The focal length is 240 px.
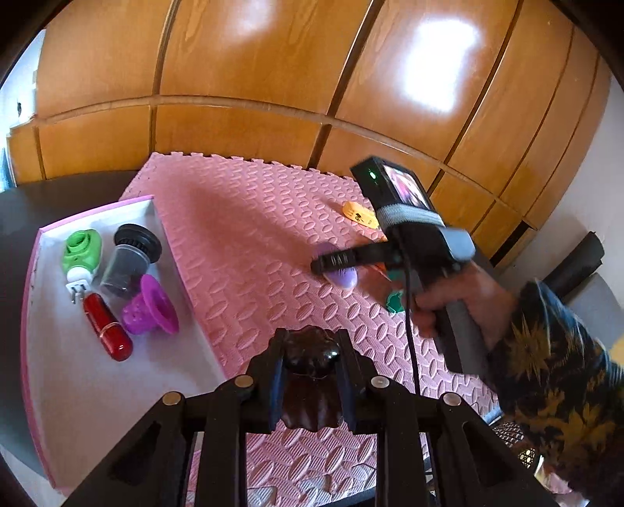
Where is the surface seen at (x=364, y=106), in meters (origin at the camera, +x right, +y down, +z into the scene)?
(0.120, -0.369, 0.431)

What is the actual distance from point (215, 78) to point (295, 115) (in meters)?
0.190

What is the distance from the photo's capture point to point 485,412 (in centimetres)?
23.0

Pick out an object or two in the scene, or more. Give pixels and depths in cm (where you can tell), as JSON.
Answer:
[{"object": "pink foam mat", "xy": [242, 242], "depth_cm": 30.0}, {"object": "pink-rimmed white tray", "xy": [98, 374]}, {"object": "red capsule", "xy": [107, 326], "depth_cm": 14.2}, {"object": "dark table", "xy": [59, 199]}, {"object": "dark jar", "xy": [131, 259], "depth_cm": 17.1}]

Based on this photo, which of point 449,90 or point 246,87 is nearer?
point 246,87

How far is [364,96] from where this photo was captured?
41.2cm

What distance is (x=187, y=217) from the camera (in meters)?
0.297

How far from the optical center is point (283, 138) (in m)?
0.463

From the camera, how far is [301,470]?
0.477 ft

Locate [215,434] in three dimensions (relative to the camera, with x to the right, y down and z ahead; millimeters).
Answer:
(-25, 43, 49)

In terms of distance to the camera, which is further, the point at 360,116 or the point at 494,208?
the point at 494,208

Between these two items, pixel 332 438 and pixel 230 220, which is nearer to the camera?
pixel 332 438

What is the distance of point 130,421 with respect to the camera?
0.120 meters

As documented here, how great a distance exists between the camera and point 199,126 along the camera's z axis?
39.2 cm

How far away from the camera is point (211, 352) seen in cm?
17.0

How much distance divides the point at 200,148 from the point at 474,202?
35.39 inches

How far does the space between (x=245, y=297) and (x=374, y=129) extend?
0.486 meters

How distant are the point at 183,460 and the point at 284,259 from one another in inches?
10.70
